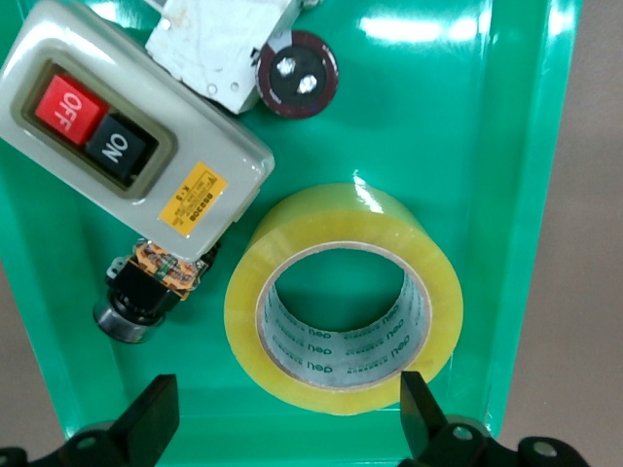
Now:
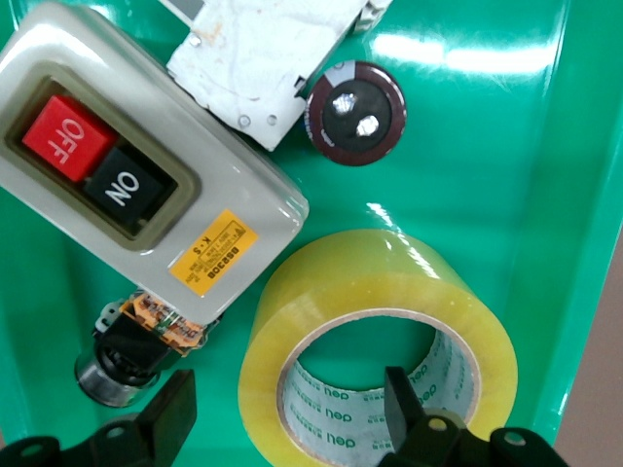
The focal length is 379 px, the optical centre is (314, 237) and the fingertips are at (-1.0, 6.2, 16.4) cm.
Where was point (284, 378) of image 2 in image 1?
[263, 309]
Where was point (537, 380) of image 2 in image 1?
[493, 311]
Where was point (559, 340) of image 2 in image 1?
[507, 271]
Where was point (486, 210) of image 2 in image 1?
[439, 159]
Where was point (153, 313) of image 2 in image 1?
[152, 261]
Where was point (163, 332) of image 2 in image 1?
[162, 276]
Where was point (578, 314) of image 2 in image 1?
[521, 245]
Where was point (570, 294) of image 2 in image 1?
[513, 227]
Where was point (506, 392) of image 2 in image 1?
[454, 315]
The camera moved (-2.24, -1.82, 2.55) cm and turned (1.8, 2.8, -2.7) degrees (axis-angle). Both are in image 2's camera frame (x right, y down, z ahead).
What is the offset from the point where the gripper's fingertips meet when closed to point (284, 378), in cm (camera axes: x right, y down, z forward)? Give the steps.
Match in image 1: (263, 309)
Lens distortion: small
Corrected for the turn = (263, 309) rotated by (-1.8, -2.8, 2.7) degrees = (240, 319)
Shift in y = 319 - 378 = -59 px
Pixels from centre = 319 - 237 = 82 px
Depth = (focal length * move down - pixels from centre * move ahead) / shift = (379 * (-1.82) - 82 * 2.55) / (-59) = (-689.78 - 209.1) / (-59) = -898.88 / (-59) = 15.2 cm
Right of the camera = (x - centre x) * depth / focal length = (284 - 314) * 15.2 / 379 = -1.2 cm
Down from the camera = (y - centre y) * depth / focal length = (378 - 237) * 15.2 / 379 = 5.7 cm
Offset = (right, down, depth) - fingertips = (-1.2, 5.7, 15.2) - (-1.0, 6.2, 16.4) = (-0.2, -0.5, -1.2) cm
Between the fingers? yes
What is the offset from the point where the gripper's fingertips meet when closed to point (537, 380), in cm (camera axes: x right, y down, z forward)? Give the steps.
Match in image 1: (493, 311)
Lens distortion: small
Corrected for the turn = (493, 311) rotated by (-1.8, -2.8, 2.7) degrees = (468, 330)
Shift in x = 468 - 537 = -69 px
Pixels from centre = 468 - 314 = 154 px
Depth = (focal length * move right - pixels from centre * move ahead) / shift = (379 * (-2.24) - 154 * 2.55) / (-69) = (-848.96 - 392.7) / (-69) = -1241.66 / (-69) = 18.0 cm
Right of the camera: about 10.7 cm
Down from the camera: about 6.9 cm
Offset = (right, down, depth) - fingertips = (10.7, 6.9, 18.0) - (-1.0, 6.2, 16.4) = (11.7, 0.7, 1.6) cm
Between the fingers? no
